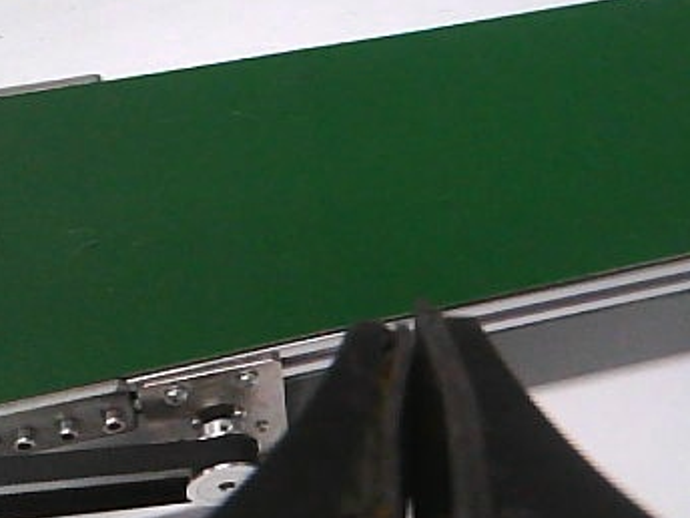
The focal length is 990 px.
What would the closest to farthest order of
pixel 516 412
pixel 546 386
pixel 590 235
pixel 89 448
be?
pixel 516 412
pixel 89 448
pixel 590 235
pixel 546 386

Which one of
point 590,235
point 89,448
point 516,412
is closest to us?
point 516,412

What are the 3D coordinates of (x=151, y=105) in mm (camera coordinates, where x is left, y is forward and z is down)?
(83, 427, -66)

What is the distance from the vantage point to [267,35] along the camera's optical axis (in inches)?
21.84

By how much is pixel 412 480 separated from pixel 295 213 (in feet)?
0.943

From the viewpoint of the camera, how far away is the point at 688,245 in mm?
371

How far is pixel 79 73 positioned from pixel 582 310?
1.014 ft

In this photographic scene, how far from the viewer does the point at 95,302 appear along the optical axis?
366 millimetres

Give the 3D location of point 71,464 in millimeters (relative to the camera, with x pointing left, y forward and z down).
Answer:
(89, 341, 67)

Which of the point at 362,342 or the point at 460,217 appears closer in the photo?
the point at 362,342

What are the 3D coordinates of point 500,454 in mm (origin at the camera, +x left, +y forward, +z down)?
(-13, 81, 16)

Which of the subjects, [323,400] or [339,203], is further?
[339,203]

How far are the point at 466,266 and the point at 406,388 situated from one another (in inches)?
10.92

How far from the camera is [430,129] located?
1.355 ft

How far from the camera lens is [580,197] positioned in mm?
387

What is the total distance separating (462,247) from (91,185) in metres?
0.150

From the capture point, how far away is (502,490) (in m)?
0.076

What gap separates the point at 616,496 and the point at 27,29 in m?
0.545

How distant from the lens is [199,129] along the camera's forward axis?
16.43 inches

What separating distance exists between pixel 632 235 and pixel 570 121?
0.209ft

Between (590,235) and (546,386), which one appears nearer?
(590,235)

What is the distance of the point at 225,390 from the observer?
0.358 metres

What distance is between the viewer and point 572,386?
1.380ft
